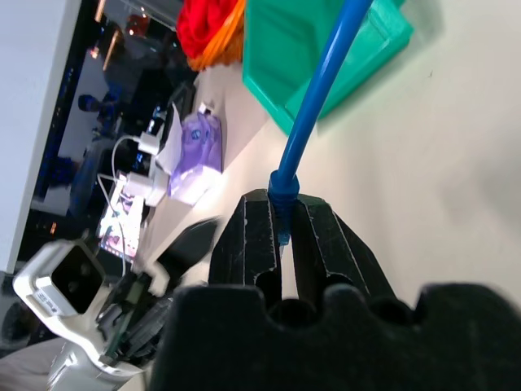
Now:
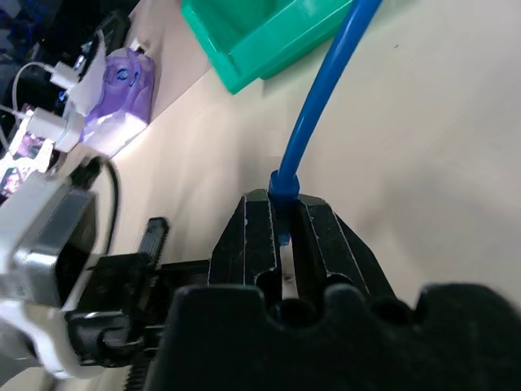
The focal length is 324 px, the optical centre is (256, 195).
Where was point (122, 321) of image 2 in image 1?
hidden
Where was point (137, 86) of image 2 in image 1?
[209, 142]
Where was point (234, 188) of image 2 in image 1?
hidden
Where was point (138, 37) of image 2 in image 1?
[204, 101]
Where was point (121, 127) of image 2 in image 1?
[200, 179]
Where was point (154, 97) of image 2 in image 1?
[223, 149]
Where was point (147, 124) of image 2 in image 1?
[221, 173]
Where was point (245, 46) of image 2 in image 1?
[298, 100]
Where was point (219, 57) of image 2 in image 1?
[277, 110]
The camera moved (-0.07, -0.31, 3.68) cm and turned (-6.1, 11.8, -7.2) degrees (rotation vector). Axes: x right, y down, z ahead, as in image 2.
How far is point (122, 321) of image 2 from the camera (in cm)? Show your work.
Match in image 1: hidden, so can't triangulate
Depth by eye ≈ 14.6 cm
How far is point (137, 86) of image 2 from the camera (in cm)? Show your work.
Match in image 1: (209, 142)
Lens distortion: small
With the camera's turn undone = (209, 142) rotated by (6.1, -11.8, 7.2) degrees = (146, 92)
Disparity in x = 146 - 137 = 9 px, too small to triangulate
Depth by eye ≈ 39.9 cm
